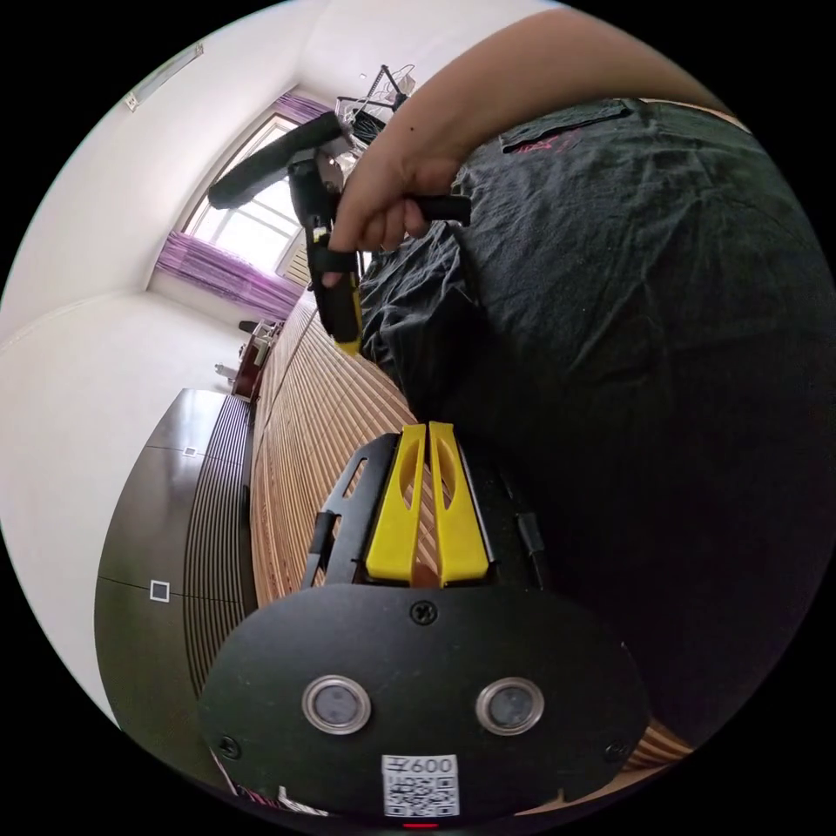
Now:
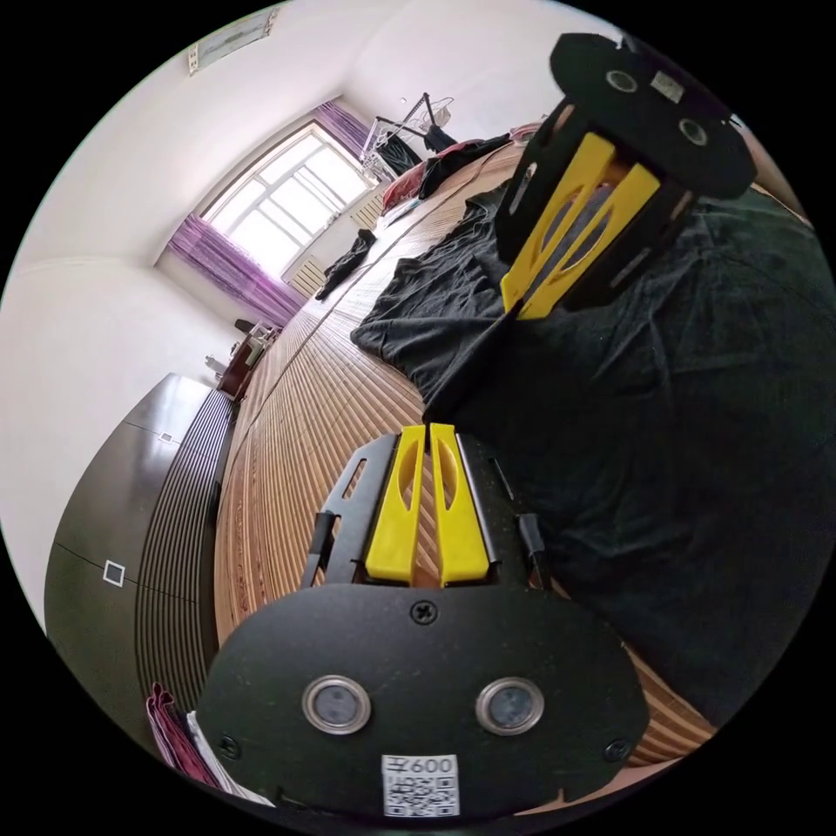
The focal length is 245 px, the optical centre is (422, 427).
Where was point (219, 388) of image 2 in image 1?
[234, 393]
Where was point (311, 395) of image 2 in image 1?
[309, 393]
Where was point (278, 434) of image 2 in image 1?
[287, 435]
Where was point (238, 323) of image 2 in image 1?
[241, 325]
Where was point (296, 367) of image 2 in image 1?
[296, 364]
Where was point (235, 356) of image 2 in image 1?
[244, 358]
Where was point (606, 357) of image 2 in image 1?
[590, 333]
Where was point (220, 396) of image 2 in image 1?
[236, 401]
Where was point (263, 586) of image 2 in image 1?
[290, 582]
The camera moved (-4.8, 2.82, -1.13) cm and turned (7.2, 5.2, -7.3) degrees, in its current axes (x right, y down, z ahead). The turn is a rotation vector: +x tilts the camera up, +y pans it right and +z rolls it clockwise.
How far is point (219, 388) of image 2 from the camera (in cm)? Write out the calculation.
Match in image 1: (234, 393)
Lens distortion: too large to triangulate
Depth ≈ 220.5 cm
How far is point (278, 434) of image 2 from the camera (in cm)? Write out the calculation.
Match in image 1: (287, 435)
Lens distortion: too large to triangulate
Depth ≈ 59.2 cm
